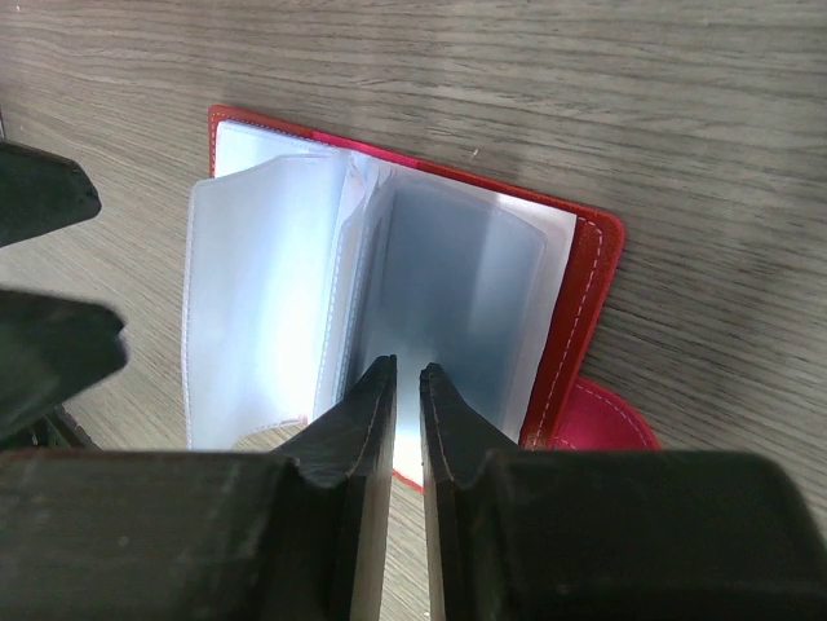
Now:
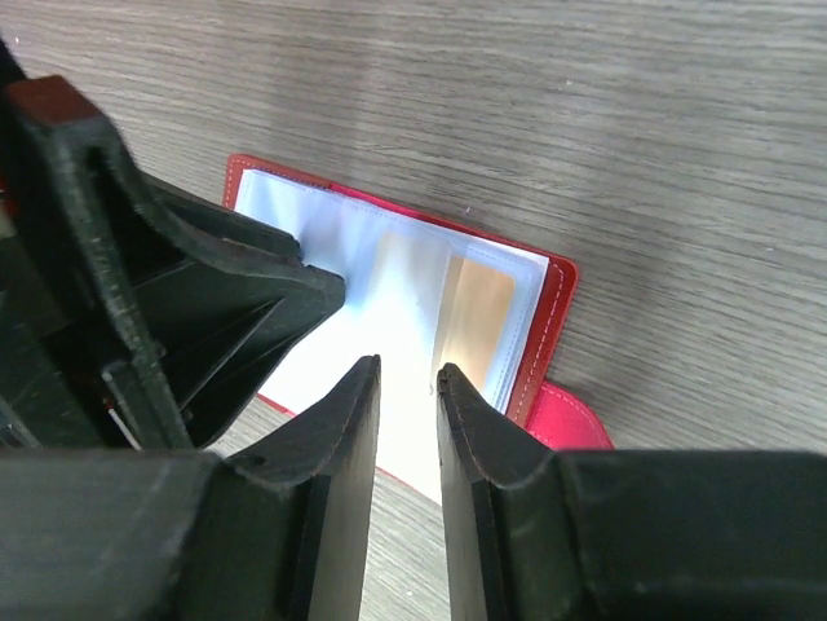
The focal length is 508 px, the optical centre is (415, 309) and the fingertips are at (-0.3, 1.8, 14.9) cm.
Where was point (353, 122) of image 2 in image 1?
[336, 54]
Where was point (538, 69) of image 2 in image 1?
out of view
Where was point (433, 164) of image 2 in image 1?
[431, 97]
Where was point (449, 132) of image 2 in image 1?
[448, 52]
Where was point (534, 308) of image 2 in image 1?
[561, 280]
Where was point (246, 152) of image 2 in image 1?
[228, 105]
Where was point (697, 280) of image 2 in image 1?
[799, 231]
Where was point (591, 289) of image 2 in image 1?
[639, 250]
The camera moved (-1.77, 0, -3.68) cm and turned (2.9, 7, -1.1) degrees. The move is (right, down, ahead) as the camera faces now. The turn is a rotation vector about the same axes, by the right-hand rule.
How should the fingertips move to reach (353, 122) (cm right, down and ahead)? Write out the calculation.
Same point in image 1: (336, 54)
Lens distortion: small
Without the rotation = (336, 54) rotated by (-2.9, -7, 1.1) degrees = (278, 77)
Shift in x = 278 − 353 = -75 px
Pixels from centre = 278 − 415 = -137 px
Depth = (focal length × move right − pixels from centre × move ahead) ÷ shift = (508 × (-1.77) − (-137) × (-3.68)) ÷ (-75) = (-899.16 − 504.16) ÷ (-75) = -1403.32 ÷ (-75) = 18.7 cm
Right of the camera = (x − centre x) × depth ÷ focal length = (353 − 415) × 18.7 ÷ 508 = -2.3 cm
Down from the camera = (y − centre y) × depth ÷ focal length = (122 − 309) × 18.7 ÷ 508 = -6.9 cm
Offset = (right, down, depth) − fingertips = (-2.3, -6.9, 18.7) − (-0.3, 1.8, 14.9) = (-2.0, -8.7, 3.8) cm
Is that point where the fingertips would close? no
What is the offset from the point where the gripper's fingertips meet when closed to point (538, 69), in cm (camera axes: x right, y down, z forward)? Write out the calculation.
Same point in image 1: out of view, so can't triangulate
Depth ≈ 15.2 cm
Right of the camera = (x − centre x) × depth ÷ focal length = (538 − 415) × 15.2 ÷ 508 = 3.7 cm
Down from the camera = (y − centre y) × depth ÷ focal length = (69 − 309) × 15.2 ÷ 508 = -7.2 cm
Offset = (right, down, depth) − fingertips = (3.7, -7.2, 15.2) − (-0.3, 1.8, 14.9) = (4.0, -9.0, 0.3) cm
Is that point where the fingertips would close? no
